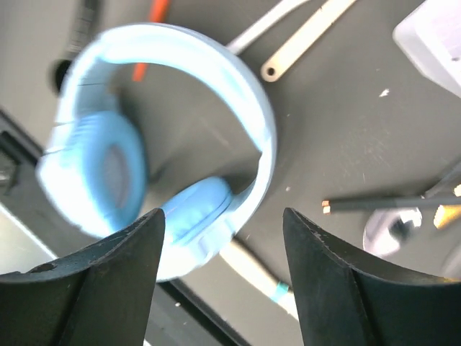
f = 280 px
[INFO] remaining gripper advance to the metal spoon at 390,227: 3 centimeters
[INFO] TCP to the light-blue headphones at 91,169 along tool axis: 7 centimeters
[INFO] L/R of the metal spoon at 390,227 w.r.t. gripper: right
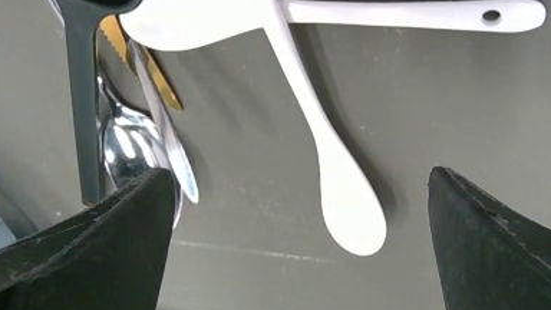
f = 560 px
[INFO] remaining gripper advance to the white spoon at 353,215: 2 centimeters
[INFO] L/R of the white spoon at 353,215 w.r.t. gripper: right
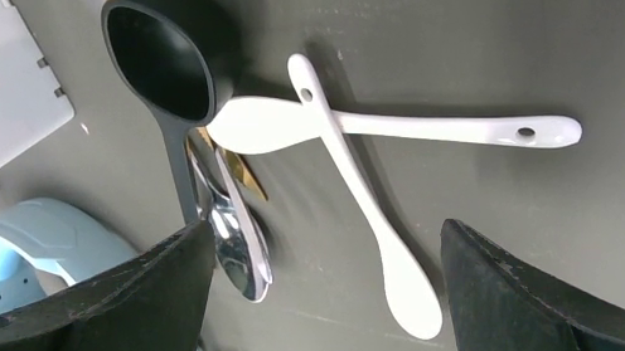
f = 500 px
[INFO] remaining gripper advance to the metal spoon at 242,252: 4 centimeters
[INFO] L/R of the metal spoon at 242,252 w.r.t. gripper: left
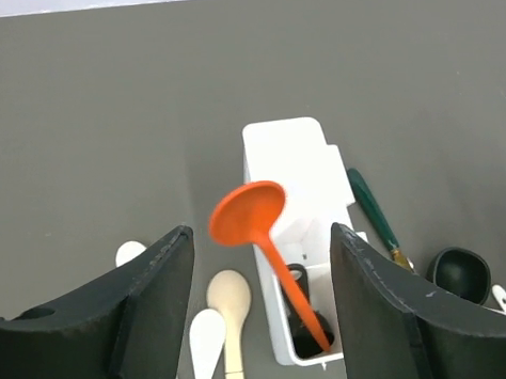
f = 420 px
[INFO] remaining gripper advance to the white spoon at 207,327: 3 centimeters
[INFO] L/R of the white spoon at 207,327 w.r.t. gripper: left
